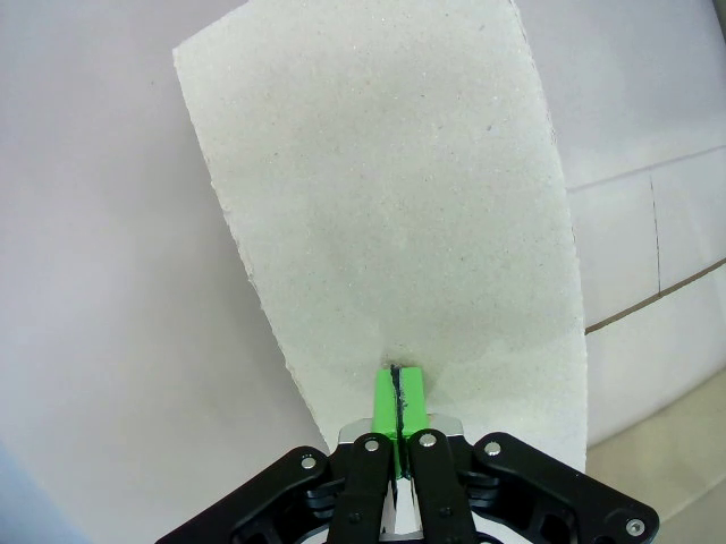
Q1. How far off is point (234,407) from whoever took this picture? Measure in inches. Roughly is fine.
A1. 10 in from the camera.

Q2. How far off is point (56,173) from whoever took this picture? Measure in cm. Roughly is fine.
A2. That's 21 cm.

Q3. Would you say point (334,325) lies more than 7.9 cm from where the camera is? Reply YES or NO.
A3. YES

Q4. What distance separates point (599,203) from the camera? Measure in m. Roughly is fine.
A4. 0.22 m or so.

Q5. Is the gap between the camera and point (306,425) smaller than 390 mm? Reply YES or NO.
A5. YES

